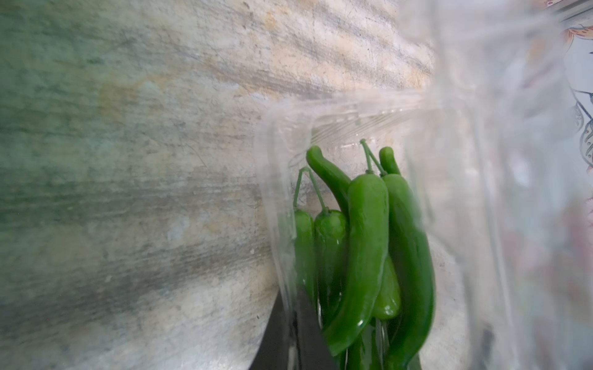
Question: Is the small green peppers @ (365,256) left or right of the gripper, and by how much?
a. 2.9 centimetres right
b. 2.9 centimetres left
Answer: a

